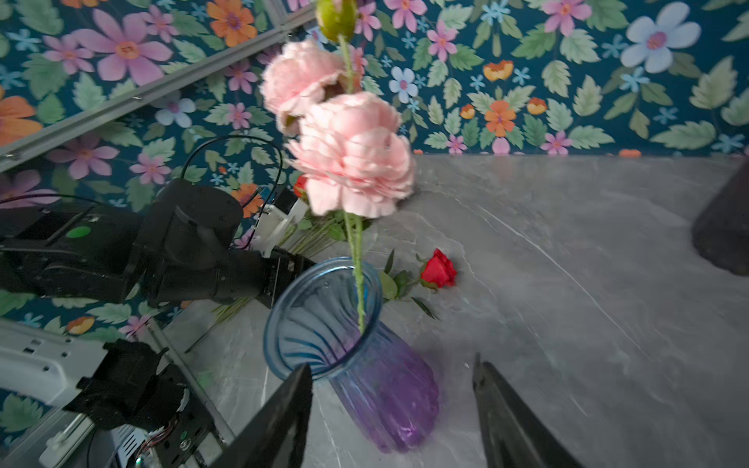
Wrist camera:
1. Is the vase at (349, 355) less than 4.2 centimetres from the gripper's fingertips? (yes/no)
No
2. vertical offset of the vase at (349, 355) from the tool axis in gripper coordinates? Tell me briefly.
Move the gripper 6.0 centimetres down.
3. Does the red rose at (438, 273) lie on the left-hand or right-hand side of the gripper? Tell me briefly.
Right, that's it.
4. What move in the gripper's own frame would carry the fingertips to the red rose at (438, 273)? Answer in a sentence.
It's 7.8 centimetres to the right, 16.5 centimetres down and 27.9 centimetres forward.
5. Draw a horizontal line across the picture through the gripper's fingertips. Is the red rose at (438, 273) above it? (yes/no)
Yes.
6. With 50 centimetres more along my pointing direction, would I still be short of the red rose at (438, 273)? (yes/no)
No
